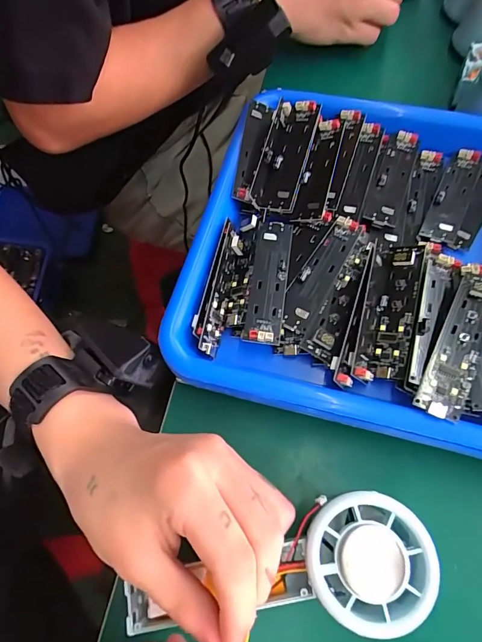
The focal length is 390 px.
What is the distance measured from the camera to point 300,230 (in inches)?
11.10

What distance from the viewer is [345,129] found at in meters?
0.310

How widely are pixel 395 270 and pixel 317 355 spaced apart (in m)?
0.081

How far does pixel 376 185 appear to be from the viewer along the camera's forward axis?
0.297m

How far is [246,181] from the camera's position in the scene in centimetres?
29.6

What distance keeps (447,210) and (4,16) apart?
36.3 centimetres

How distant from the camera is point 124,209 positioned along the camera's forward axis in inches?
23.57

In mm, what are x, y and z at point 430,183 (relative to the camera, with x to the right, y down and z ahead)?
(148, -107, 306)

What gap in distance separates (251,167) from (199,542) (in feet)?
0.829

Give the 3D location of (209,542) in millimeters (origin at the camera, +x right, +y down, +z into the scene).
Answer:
(-13, 91, 162)

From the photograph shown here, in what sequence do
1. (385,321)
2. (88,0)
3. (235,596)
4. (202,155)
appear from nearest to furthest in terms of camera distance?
(235,596) → (385,321) → (88,0) → (202,155)

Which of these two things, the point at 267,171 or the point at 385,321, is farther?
the point at 267,171

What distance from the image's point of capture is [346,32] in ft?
1.250

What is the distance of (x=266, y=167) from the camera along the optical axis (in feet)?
0.963

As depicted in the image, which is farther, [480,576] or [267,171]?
[267,171]

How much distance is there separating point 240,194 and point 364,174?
0.100m

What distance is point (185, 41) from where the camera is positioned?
340 millimetres

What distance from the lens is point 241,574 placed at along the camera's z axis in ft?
0.521

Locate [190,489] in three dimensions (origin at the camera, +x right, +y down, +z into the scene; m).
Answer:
(-0.021, 0.072, 0.167)

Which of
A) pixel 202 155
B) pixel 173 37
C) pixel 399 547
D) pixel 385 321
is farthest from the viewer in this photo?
pixel 202 155

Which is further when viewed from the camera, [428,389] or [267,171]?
[267,171]

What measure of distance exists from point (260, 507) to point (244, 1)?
40.0cm

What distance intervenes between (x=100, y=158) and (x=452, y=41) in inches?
17.51
